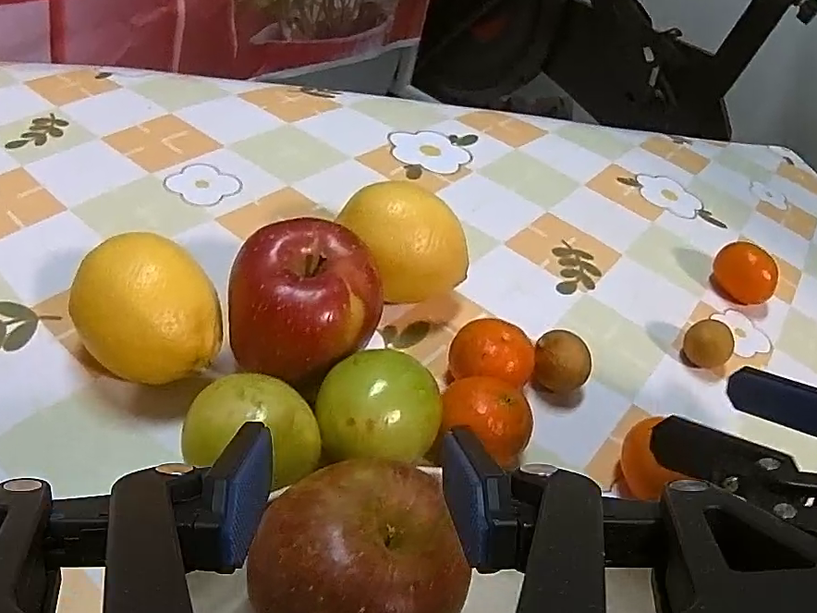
Input: Estimate the camera's range to the large lemon at pixel (143, 304).
(1) 44.0 cm (2) 13.5 cm (3) 24.4 cm
Output: (3) 24.4 cm
Input: Width across the red apple at pixel (302, 283), please.
(1) 5.7 cm (2) 26.7 cm (3) 16.0 cm (4) 9.6 cm
Output: (1) 5.7 cm
Input: How wide does the hand have to open to take the large lemon at pixel (143, 304)?
(1) 5.4 cm (2) 3.3 cm
Output: (1) 5.4 cm
Input: Estimate depth: the exercise bike.
(1) 35.4 cm (2) 134.2 cm (3) 68.9 cm
Output: (2) 134.2 cm
